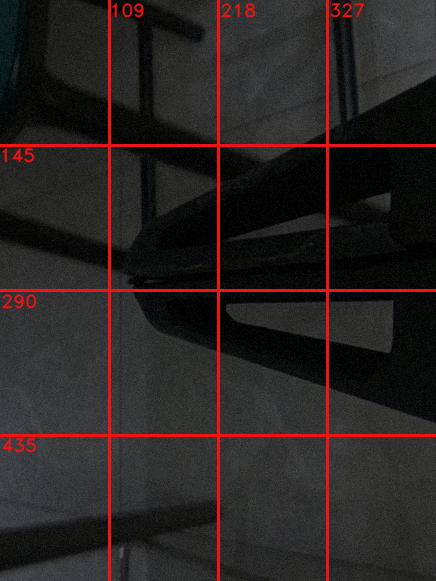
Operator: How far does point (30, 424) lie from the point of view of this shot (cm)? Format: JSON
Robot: {"answer_cm": 154}
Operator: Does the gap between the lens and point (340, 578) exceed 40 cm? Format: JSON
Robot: {"answer": true}
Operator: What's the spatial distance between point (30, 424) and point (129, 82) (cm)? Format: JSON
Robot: {"answer_cm": 68}
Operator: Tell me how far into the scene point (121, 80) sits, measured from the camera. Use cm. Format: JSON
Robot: {"answer_cm": 144}
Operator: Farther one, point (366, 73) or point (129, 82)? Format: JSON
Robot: {"answer": "point (129, 82)"}
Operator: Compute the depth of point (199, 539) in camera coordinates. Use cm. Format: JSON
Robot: {"answer_cm": 119}
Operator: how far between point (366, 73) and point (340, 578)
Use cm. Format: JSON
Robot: {"answer_cm": 65}
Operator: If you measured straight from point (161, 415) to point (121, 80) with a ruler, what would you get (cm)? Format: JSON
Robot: {"answer_cm": 61}
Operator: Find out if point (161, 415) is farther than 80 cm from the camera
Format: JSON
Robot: {"answer": true}
